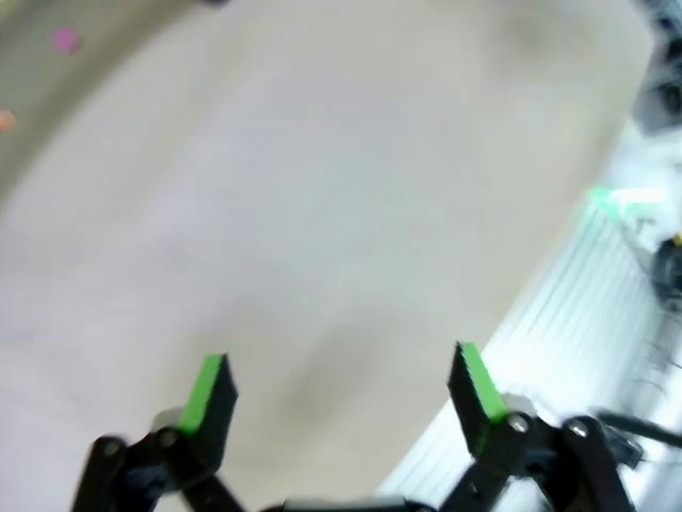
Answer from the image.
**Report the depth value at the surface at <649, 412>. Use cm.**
57.3 cm

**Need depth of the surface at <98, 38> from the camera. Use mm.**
241 mm

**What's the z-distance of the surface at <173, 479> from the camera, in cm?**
8.3 cm

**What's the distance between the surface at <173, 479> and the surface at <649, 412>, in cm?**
87.7 cm

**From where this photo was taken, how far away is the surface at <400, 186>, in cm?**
31.2 cm

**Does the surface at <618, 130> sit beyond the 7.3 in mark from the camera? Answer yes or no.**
yes

